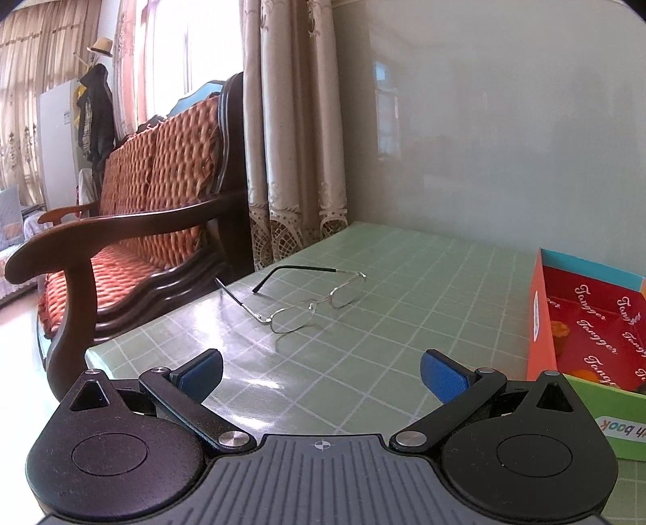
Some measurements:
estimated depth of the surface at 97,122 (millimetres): 1334
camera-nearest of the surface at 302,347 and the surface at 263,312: surface at 302,347
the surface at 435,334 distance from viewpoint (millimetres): 260
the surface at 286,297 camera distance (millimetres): 334
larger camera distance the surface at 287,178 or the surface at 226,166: surface at 226,166
